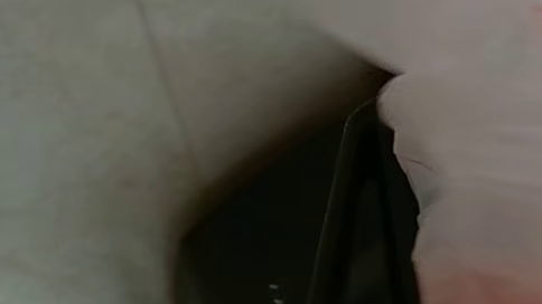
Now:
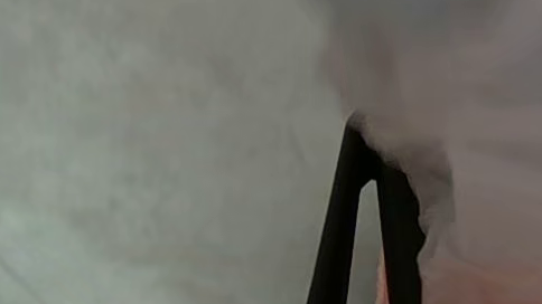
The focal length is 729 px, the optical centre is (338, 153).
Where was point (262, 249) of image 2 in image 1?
[39, 199]
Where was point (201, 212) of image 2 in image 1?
out of view
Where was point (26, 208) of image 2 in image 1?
out of view
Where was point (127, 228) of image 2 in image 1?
out of view
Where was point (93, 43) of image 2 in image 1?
out of view
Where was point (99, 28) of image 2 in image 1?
out of view
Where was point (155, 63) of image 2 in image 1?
out of view
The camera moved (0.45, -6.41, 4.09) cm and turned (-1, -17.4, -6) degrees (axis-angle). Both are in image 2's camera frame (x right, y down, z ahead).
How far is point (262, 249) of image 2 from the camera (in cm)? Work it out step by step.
In image 1: (39, 199)
Lens distortion: small
Corrected for the turn = (39, 199) rotated by (1, 17.4, 6) degrees = (273, 165)
Parallax in y = 165 - 249 = -84 px
Pixels from centre = 165 - 153 = 12 px
Depth = (focal length × move down - pixels from centre × move ahead) / parallax = (729 × (-6.41) - 12 × 4.09) / (-84) = (-4672.89 - 49.08) / (-84) = -4721.97 / (-84) = 56.2 cm
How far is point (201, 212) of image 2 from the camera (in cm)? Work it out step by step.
In image 1: out of view, so can't triangulate
Estimated depth ≈ 51.9 cm
